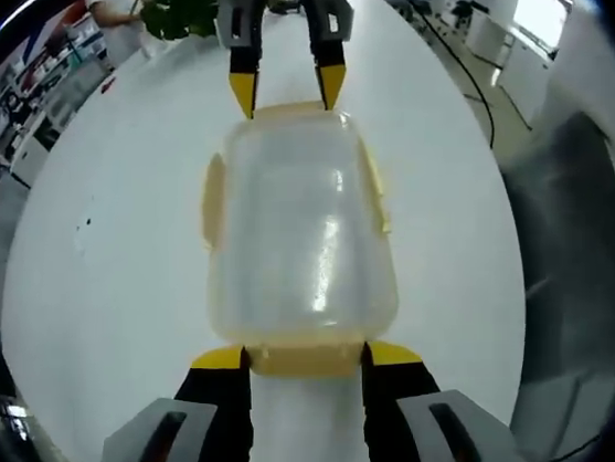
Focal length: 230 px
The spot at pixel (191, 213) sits 22.9 cm from the camera.
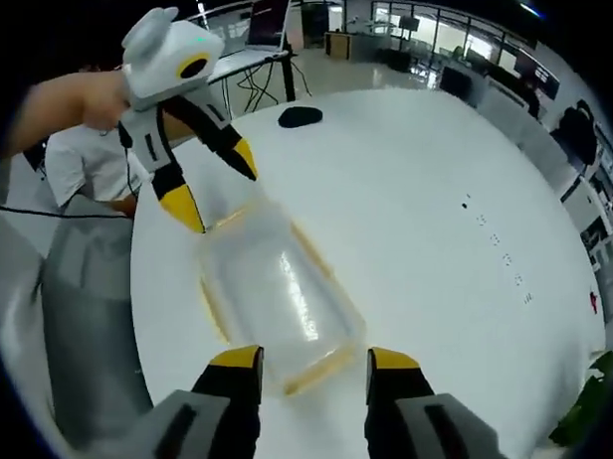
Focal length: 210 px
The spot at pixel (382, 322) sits 21.3 cm from the camera.
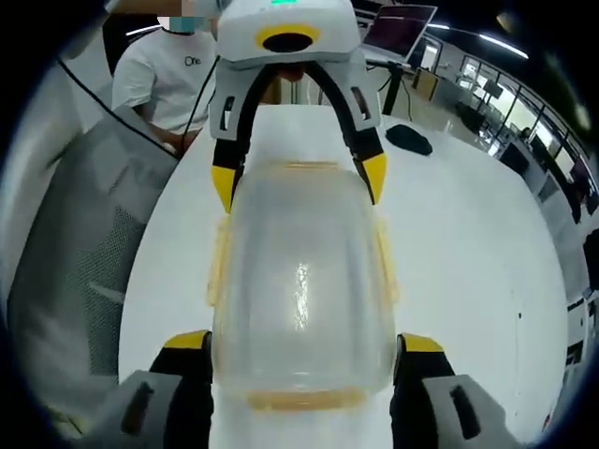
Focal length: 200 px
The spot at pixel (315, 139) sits 30.9 cm from the camera.
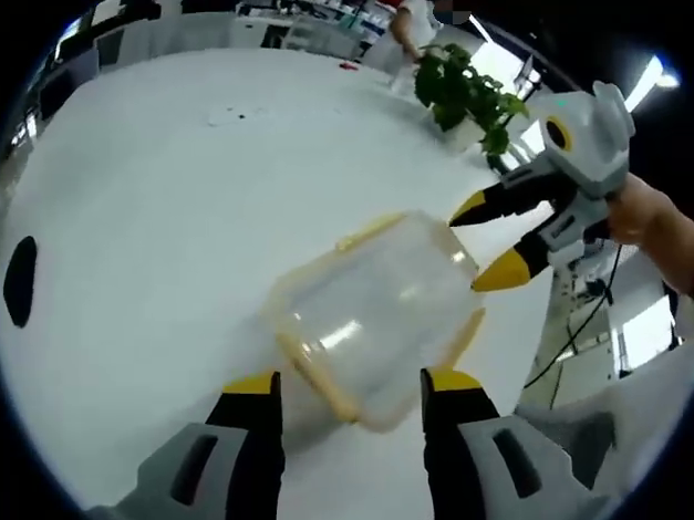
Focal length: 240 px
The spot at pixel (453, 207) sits 39.1 cm from the camera.
